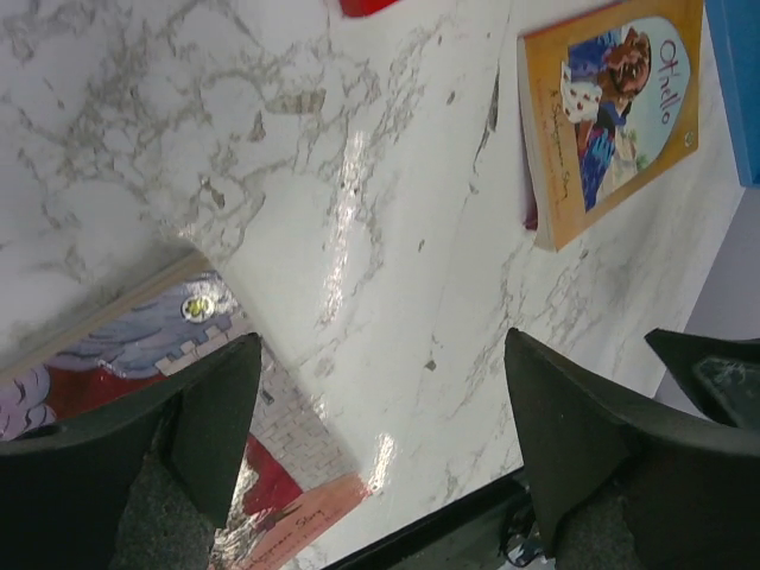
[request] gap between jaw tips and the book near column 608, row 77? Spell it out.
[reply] Twenty-six centimetres.
